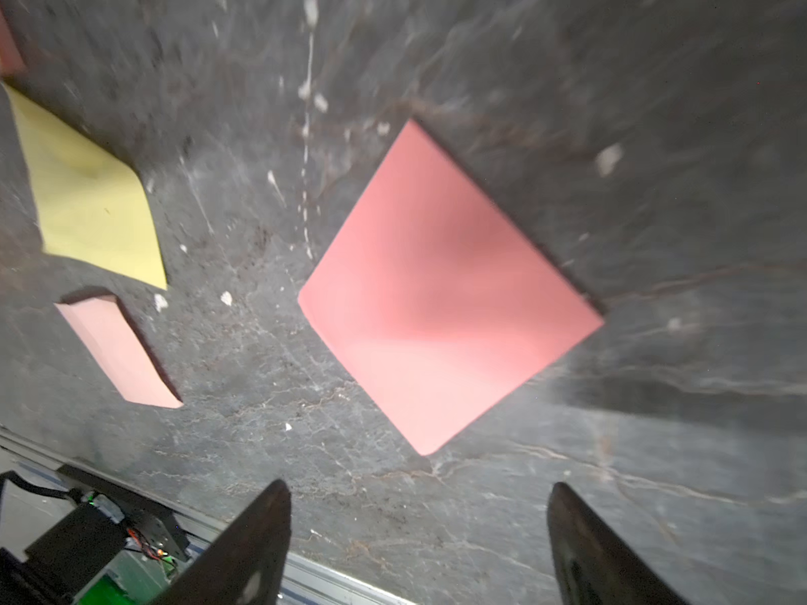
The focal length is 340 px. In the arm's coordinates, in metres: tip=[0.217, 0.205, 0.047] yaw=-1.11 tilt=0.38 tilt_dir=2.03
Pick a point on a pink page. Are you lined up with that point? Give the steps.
Pink page: at (445, 293)
Where the gripper would land: (466, 397)
Offset right in the image ≈ -0.010 m
Offset up in the image ≈ 0.039 m
Image right, in the arm's axes = (cos(yaw), sin(yaw)) = (cos(-1.11), sin(-1.11)) = (0.445, -0.896)
Image up, in the arm's axes = (-sin(yaw), cos(yaw)) = (0.896, 0.445)
Move = offset right × image right + offset up × image up = -0.010 × (0.445, -0.896) + 0.039 × (0.896, 0.445) = (0.030, 0.026) m
Goal = tip + move = (0.217, 0.205) + (0.030, 0.026) = (0.247, 0.231) m
Length of the move = √(0.030² + 0.026²) = 0.040 m
Lined up (within 0.02 m)? 0.040 ≥ 0.02, so no
